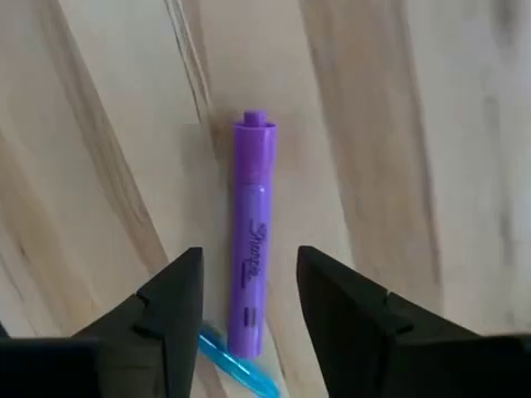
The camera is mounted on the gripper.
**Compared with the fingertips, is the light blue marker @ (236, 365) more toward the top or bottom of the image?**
bottom

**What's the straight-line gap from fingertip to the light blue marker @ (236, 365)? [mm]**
107

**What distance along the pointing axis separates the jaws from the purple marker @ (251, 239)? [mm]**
46

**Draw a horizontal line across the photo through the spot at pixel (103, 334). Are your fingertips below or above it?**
above

